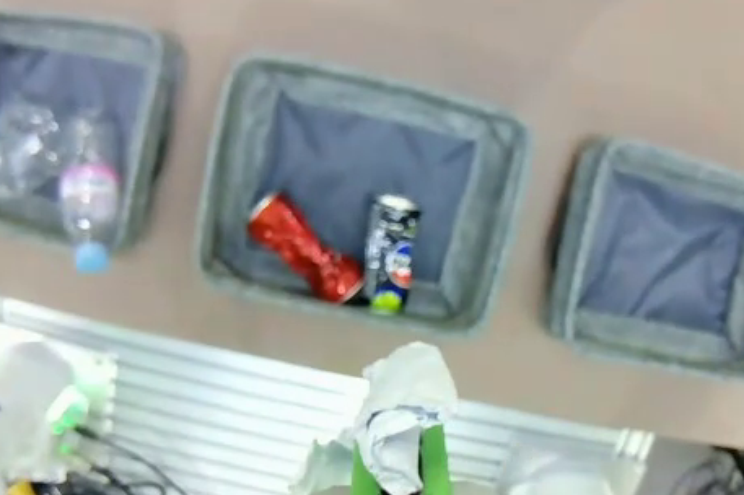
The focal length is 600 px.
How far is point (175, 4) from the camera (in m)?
0.542
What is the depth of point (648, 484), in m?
1.744
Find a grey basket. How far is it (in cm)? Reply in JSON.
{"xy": [332, 139], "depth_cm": 58.5}
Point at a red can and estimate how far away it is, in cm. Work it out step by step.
Position in the image: (279, 225)
Endpoints: (256, 205), (354, 294)
Apparent size = √((354 − 256)² + (294 − 205)²) = 132 px
True size ≈ 12.7 cm
Distance = focal length × true size ÷ apparent size = 600 × 12.7 ÷ 132 = 57.7 cm
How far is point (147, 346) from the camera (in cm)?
77.6
